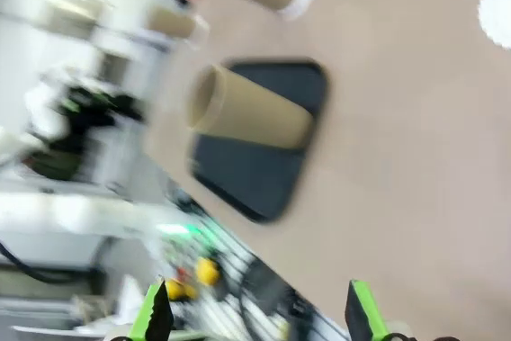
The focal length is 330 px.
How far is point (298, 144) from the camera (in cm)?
45.9
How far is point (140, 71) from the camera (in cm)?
383.7
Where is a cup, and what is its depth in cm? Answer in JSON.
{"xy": [228, 106], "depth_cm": 35.9}
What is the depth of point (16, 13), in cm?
285.1
